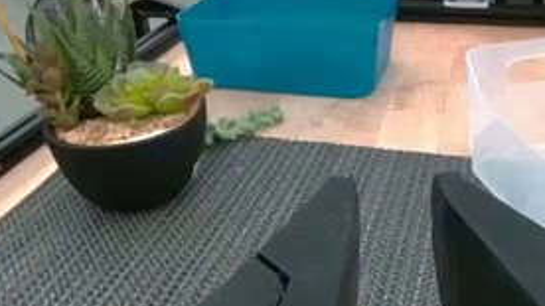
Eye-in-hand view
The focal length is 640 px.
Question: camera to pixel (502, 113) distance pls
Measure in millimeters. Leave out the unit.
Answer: 435

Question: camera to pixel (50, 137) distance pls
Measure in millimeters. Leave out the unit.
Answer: 401

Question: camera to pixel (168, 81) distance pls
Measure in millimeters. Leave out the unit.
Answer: 411

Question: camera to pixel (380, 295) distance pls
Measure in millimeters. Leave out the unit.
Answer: 337

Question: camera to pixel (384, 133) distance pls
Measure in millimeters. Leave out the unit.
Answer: 491

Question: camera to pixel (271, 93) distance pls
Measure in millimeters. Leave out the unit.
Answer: 568

